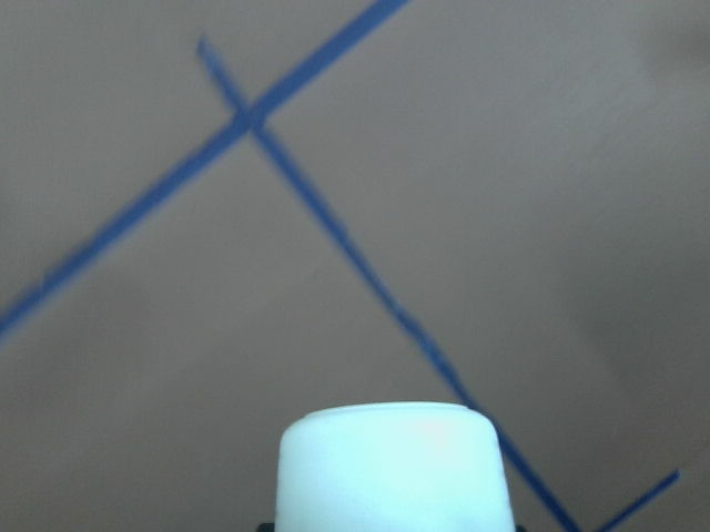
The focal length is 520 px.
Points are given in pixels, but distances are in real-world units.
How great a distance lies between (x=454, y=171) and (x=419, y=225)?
35 mm

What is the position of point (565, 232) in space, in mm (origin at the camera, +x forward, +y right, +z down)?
(308, 125, -22)

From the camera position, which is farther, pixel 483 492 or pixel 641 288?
pixel 641 288

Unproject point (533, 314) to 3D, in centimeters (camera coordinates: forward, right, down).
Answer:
(32.4, 11.1, 2.8)

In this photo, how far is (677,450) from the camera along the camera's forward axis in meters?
0.391

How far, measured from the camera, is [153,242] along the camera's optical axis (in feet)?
0.870

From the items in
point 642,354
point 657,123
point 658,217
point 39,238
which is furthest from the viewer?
point 642,354

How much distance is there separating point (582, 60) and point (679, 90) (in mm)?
64

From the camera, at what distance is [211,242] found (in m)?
0.271

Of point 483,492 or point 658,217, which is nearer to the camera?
point 483,492

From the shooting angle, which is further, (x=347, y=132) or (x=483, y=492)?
(x=347, y=132)

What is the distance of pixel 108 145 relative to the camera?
0.805ft

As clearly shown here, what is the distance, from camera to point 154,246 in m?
0.266

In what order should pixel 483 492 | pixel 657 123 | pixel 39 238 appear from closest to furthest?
pixel 483 492, pixel 39 238, pixel 657 123

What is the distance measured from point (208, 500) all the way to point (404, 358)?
15.4 cm

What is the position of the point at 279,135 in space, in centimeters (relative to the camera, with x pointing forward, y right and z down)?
(25.9, -3.8, -6.7)

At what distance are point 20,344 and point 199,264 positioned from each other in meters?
0.102

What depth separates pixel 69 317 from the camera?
0.270 m

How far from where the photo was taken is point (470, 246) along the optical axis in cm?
30.0

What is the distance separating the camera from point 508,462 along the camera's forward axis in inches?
14.31

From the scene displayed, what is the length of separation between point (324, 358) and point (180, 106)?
0.520ft

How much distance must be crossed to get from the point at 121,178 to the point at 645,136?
0.937 feet

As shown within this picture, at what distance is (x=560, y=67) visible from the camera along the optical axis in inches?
10.72
